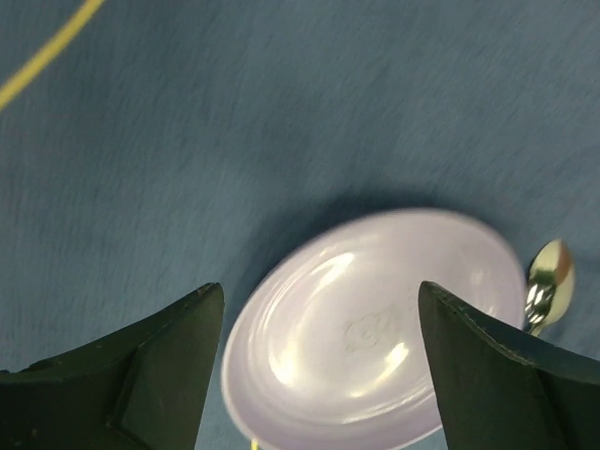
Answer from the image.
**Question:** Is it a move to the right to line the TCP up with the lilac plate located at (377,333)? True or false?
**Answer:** true

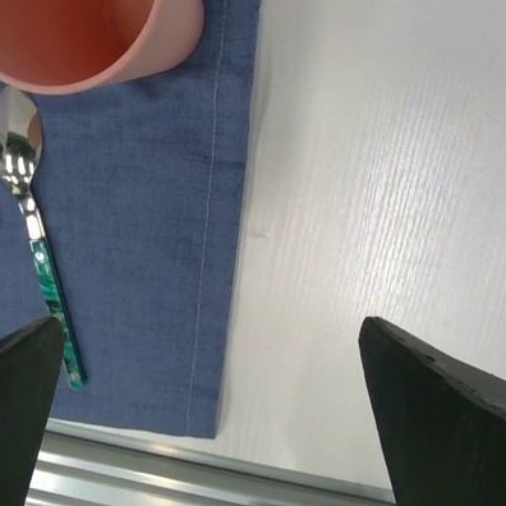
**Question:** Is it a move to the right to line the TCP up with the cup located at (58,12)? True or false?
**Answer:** false

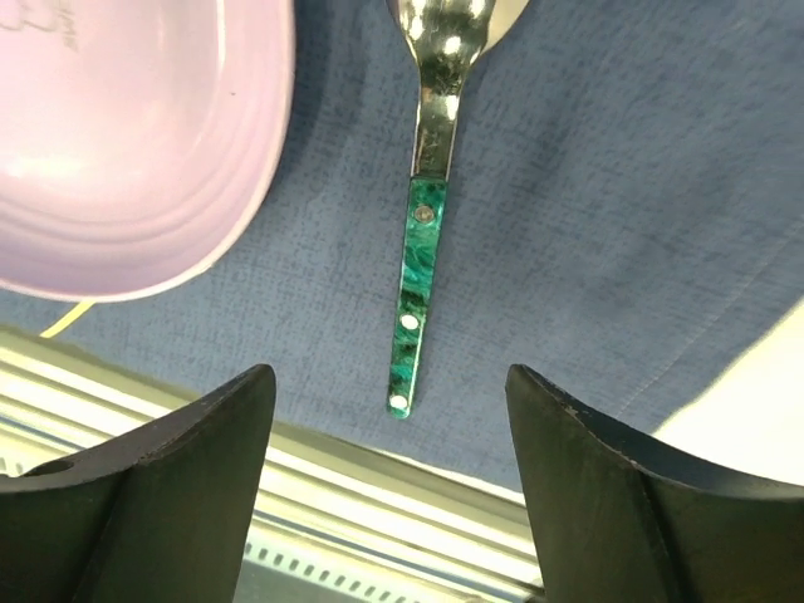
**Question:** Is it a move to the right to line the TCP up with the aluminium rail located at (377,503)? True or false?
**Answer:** false

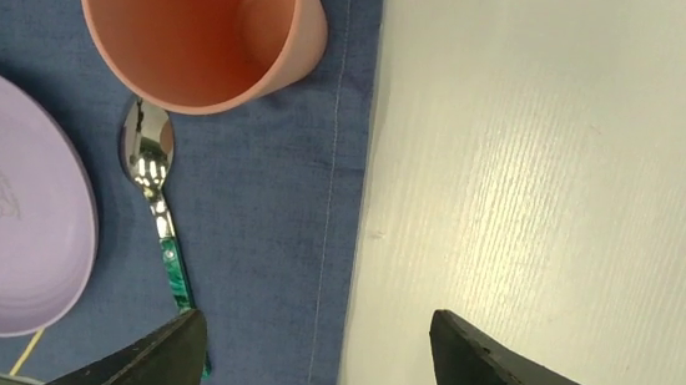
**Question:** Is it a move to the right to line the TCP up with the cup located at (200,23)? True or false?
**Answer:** false

